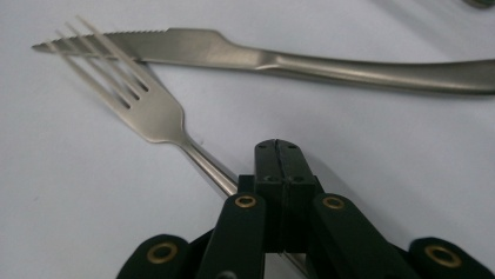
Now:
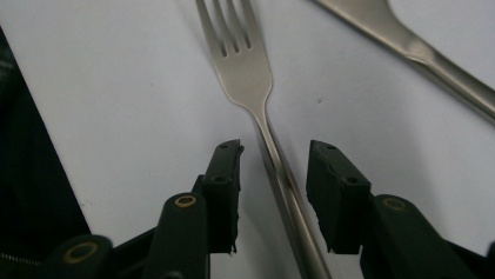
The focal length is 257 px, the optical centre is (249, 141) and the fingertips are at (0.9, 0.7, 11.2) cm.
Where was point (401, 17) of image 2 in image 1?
[240, 41]
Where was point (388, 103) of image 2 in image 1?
[268, 113]
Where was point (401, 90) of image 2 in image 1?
[273, 97]
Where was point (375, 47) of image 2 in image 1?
[230, 74]
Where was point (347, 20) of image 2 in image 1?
[195, 64]
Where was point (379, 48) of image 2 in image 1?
[234, 74]
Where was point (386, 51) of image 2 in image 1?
[241, 73]
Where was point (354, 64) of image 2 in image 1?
[219, 95]
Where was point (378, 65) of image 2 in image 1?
[240, 87]
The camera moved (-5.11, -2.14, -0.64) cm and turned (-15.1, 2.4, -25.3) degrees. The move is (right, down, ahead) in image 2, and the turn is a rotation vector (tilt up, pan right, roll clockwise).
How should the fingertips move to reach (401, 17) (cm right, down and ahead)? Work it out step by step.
Same point in image 1: (240, 41)
Lens distortion: small
With the camera's turn undone = (240, 41) rotated by (15.1, -2.4, 25.3) degrees = (294, -41)
Shift in x = 294 - 401 = -107 px
Pixels from centre = 294 - 249 = 45 px
Depth = (focal length × move right - pixels from centre × move ahead) / shift = (257 × (-5.11) - 45 × (-0.64)) / (-107) = (-1313.27 - (-28.8)) / (-107) = -1284.47 / (-107) = 12.0 cm
Right of the camera ≈ 7.2 cm
Down from the camera ≈ -5.9 cm
Offset = (right, down, depth) - fingertips = (7.2, -5.9, 12.0) - (0.9, 0.7, 11.2) = (6.3, -6.6, 0.8) cm
Between the fingers? no
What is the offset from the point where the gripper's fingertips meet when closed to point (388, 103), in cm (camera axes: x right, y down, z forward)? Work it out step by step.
Same point in image 1: (268, 113)
Lens distortion: small
With the camera's turn undone = (268, 113) rotated by (15.1, -2.4, 25.3) degrees = (284, 53)
Shift in x = 284 - 388 = -104 px
Pixels from centre = 284 - 249 = 35 px
Depth = (focal length × move right - pixels from centre × move ahead) / shift = (257 × (-5.11) - 35 × (-0.64)) / (-104) = (-1313.27 - (-22.4)) / (-104) = -1290.87 / (-104) = 12.4 cm
Right of the camera = (x - centre x) × depth / focal length = (388 - 249) × 12.4 / 257 = 6.7 cm
Down from the camera = (y - centre y) × depth / focal length = (103 - 141) × 12.4 / 257 = -1.8 cm
Offset = (right, down, depth) - fingertips = (6.7, -1.8, 12.4) - (0.9, 0.7, 11.2) = (5.8, -2.5, 1.2) cm
Between the fingers? no
